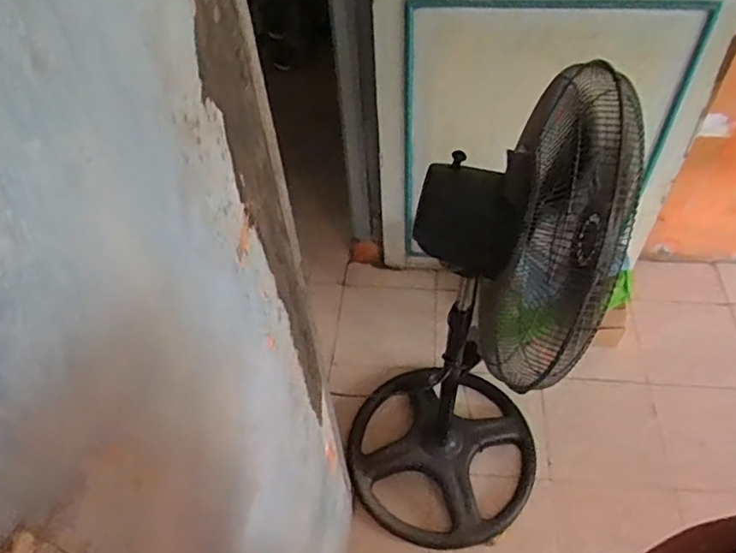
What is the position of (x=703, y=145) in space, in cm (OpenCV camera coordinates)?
(84.5, -33.0, 145.3)

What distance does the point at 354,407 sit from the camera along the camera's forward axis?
1613 millimetres

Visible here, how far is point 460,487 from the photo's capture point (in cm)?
144.6

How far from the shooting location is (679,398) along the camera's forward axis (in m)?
1.56

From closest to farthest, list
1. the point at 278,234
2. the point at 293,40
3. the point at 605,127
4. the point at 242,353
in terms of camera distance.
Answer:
the point at 242,353
the point at 278,234
the point at 605,127
the point at 293,40

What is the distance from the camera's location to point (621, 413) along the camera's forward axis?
1.55 m

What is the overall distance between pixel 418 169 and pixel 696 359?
3.157 ft

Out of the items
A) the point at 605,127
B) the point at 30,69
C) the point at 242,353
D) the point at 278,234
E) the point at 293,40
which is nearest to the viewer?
the point at 30,69

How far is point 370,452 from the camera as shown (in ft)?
5.03

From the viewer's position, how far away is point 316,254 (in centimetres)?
191.6

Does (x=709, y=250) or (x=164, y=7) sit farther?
(x=709, y=250)

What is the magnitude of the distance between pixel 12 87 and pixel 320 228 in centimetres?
165.5

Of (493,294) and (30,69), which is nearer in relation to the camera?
(30,69)

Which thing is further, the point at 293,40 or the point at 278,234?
the point at 293,40

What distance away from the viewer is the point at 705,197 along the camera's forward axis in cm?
161.1

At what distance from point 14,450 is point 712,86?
57.88 inches

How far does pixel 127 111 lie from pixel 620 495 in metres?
1.46

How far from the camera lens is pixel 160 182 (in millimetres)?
370

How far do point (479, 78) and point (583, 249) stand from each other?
2.358 ft

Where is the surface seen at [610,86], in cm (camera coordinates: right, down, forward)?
(34.1, -26.7, 81.5)

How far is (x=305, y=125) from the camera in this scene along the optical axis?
170.5cm

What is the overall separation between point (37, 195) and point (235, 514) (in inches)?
15.41

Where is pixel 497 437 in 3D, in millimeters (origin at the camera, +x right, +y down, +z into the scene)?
(337, 419, 1498)
